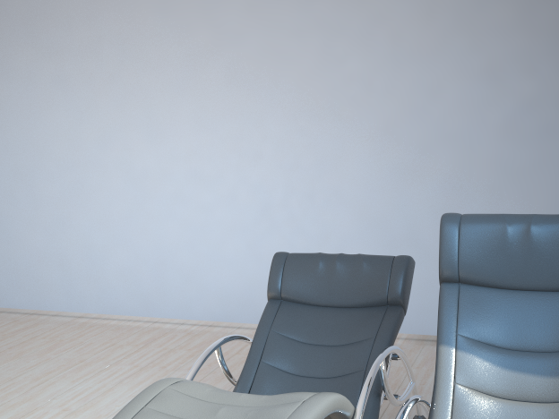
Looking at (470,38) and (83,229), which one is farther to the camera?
(83,229)

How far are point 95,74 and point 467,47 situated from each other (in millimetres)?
2920

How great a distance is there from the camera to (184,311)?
645 cm

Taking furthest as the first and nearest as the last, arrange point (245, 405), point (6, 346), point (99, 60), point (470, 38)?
1. point (99, 60)
2. point (6, 346)
3. point (470, 38)
4. point (245, 405)

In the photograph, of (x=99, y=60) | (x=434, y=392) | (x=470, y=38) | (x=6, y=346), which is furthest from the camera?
(x=99, y=60)

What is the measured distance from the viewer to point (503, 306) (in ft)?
10.3

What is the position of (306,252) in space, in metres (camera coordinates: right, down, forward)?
(0.21, 0.32, 6.02)

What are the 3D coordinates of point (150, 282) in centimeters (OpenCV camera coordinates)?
(-107, 60, 653)

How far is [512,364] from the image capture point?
3.02 meters

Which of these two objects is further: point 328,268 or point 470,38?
point 470,38

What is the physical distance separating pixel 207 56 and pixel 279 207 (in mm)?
1265

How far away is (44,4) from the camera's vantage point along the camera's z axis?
6.52 meters

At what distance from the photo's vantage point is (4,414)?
4.58 meters

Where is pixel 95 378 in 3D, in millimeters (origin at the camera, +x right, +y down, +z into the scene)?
(-1221, 1119, 5183)

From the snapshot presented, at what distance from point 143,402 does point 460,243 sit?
55.5 inches

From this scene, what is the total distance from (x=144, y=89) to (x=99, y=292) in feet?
5.77

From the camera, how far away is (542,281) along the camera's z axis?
3.14 m

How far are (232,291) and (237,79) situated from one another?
1.65 m

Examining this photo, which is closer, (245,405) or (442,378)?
(245,405)

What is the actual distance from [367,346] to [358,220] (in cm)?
222

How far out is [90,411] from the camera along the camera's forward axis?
181 inches

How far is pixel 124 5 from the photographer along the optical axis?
6.27 metres

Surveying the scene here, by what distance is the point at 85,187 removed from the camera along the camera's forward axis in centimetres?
662
